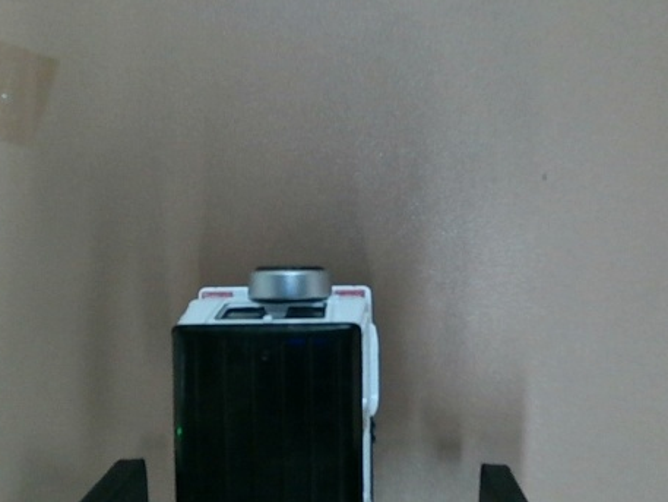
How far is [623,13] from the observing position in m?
0.171

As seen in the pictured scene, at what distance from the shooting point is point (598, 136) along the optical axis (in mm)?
170

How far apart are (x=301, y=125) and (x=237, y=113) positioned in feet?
0.064

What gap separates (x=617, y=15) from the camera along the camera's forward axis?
0.561ft

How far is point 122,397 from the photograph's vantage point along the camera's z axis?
6.72 inches

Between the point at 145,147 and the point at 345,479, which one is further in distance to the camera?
the point at 145,147

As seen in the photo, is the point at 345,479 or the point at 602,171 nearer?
the point at 345,479

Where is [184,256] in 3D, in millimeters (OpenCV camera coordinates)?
(-44, 2, 171)

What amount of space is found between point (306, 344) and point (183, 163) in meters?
0.080

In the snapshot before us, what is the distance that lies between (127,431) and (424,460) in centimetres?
9.0

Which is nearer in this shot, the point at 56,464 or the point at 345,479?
the point at 345,479

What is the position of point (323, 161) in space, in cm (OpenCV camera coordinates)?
(-0.3, -2.7, 17.1)

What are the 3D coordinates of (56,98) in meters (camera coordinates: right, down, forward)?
(-0.082, -0.045, 0.172)

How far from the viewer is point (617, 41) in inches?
6.72

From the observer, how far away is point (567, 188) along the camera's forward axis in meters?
0.170

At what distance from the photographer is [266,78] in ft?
0.563

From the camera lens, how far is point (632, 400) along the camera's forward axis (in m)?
0.169

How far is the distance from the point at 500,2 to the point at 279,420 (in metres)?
0.138

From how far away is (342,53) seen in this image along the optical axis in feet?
0.563

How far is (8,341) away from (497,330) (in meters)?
0.148

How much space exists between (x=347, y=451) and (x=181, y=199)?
0.092 m
